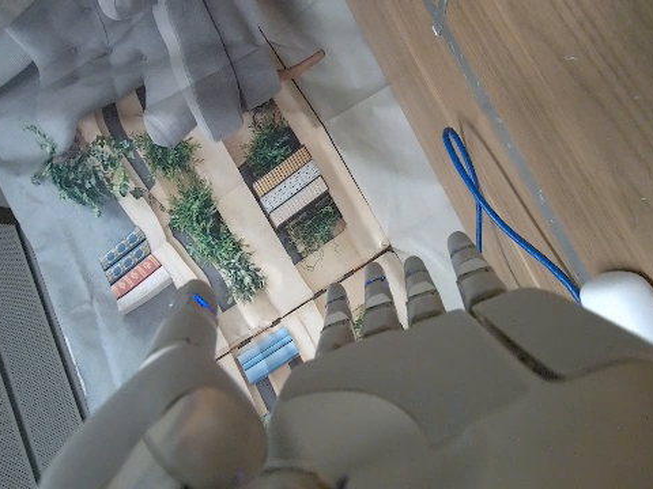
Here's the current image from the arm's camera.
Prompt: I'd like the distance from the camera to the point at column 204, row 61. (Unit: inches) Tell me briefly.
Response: Maybe 26.4 inches.

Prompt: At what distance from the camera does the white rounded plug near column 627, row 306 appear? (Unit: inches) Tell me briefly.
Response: 7.5 inches, roughly.

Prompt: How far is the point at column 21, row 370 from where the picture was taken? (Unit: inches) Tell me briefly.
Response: That's 44.9 inches.

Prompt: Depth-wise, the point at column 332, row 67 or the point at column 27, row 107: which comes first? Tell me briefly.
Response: The point at column 332, row 67, by the look of it.

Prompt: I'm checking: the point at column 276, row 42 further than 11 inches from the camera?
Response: Yes

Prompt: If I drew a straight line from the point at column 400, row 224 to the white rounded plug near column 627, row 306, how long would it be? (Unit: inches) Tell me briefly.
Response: 15.5 inches or so.

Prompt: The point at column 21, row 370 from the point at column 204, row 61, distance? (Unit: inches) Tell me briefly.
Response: Straight line: 50.5 inches.

